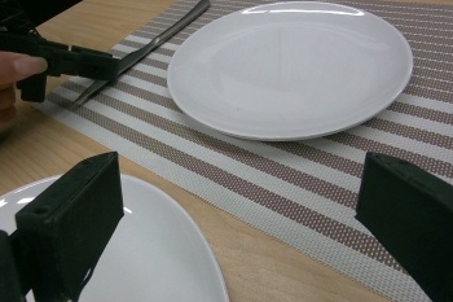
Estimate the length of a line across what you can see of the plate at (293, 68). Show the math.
Real span ≈ 19.3 cm
Edges: (168, 70), (410, 70)
Span in pixels = 410 - 168 = 242 px
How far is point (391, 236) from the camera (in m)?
0.079
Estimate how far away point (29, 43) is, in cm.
22.0
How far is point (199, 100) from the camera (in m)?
0.236
